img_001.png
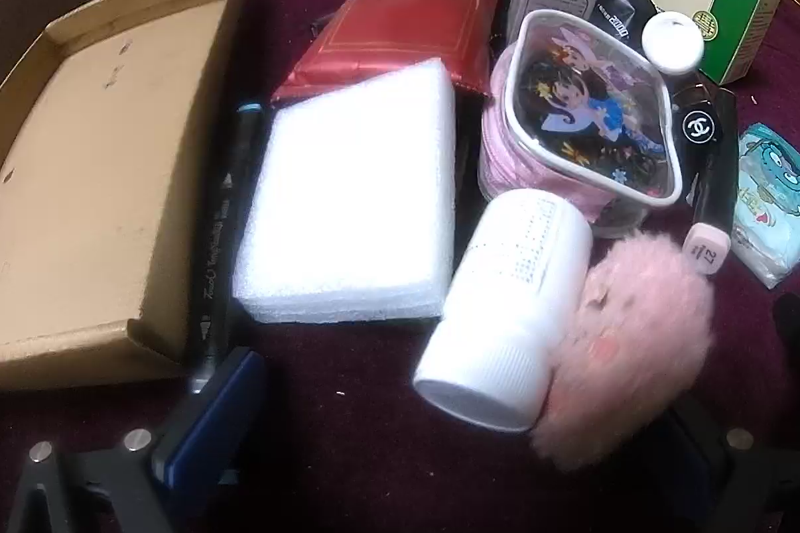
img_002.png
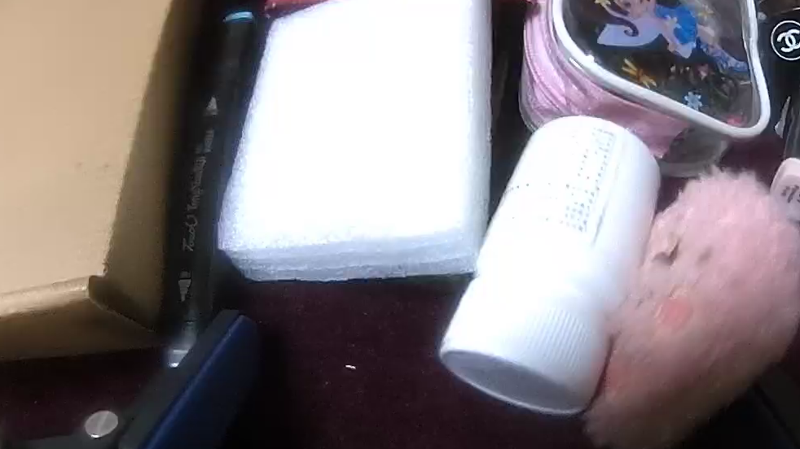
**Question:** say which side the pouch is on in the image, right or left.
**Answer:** Right

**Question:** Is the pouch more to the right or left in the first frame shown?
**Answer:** Right

